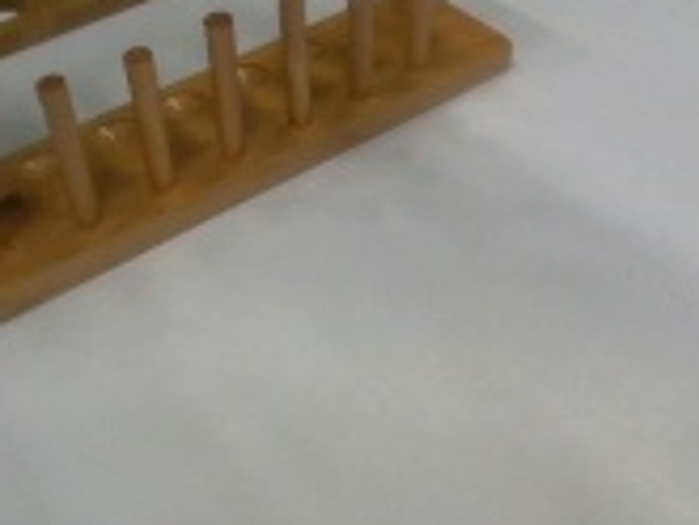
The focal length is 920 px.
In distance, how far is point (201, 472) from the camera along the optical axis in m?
0.267

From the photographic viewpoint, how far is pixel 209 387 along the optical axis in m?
0.289

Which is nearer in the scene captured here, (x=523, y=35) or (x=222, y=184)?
(x=222, y=184)

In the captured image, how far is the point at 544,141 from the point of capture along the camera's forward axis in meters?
0.368

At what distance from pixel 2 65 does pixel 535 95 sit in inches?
9.58

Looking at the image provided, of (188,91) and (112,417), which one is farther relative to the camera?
(188,91)

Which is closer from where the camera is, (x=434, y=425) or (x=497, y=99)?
(x=434, y=425)

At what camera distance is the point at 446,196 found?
34.7 cm

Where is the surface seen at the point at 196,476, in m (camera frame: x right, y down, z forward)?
(-0.044, 0.061, 0.267)

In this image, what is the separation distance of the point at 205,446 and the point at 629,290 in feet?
0.485

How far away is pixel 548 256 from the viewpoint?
324 mm

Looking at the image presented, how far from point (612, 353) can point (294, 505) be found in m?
0.110

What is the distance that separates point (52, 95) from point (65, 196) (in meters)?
0.044

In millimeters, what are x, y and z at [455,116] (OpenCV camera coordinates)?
(43, -61, 382)

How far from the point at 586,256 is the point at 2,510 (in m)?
0.204

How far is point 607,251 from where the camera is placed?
325 millimetres

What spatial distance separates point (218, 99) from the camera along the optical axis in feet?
1.061

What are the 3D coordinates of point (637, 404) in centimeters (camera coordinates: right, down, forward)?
(8.5, 4.2, 28.0)

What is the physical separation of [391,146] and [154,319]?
4.77 inches

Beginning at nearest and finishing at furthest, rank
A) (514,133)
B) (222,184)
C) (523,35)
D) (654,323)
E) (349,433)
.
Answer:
(349,433) → (654,323) → (222,184) → (514,133) → (523,35)

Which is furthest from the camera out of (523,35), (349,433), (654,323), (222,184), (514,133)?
(523,35)

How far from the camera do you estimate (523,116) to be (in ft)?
1.248

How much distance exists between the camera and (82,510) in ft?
0.851
